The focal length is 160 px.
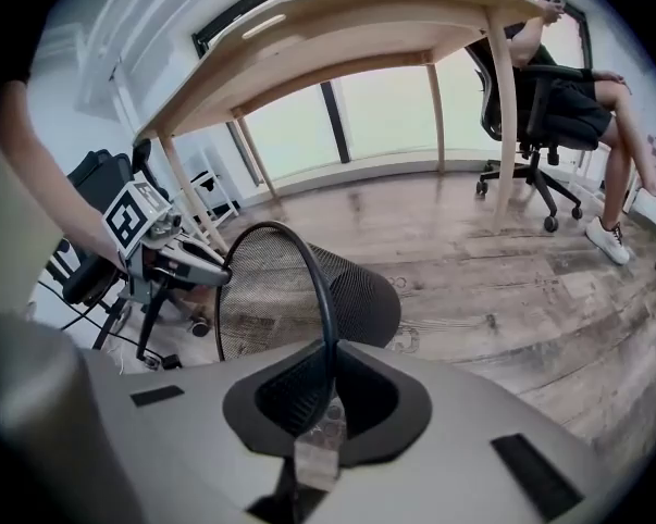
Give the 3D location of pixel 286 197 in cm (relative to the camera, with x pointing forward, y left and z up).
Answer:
(122.4, 32.3, 50.4)

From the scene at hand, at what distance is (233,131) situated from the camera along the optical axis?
114.9 centimetres

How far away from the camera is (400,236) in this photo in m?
0.572

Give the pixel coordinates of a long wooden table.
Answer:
(345, 45)

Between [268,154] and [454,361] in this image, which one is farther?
[268,154]

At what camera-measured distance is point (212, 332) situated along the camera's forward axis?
0.512 m

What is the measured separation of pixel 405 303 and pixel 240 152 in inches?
69.86

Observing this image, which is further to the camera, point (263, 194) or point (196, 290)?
point (263, 194)

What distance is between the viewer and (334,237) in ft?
2.230

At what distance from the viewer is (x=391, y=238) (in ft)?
1.907

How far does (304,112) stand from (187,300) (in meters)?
1.532

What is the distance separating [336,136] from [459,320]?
55.81 inches

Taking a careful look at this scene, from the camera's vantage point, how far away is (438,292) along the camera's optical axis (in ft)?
1.263

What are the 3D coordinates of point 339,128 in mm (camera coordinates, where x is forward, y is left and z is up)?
(1082, -85, 1039)

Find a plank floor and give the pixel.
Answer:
(508, 271)

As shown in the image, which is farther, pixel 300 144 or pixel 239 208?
pixel 239 208

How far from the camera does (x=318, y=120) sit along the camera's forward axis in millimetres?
1087

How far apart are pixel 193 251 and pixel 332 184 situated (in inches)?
42.74

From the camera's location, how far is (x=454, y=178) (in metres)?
0.781
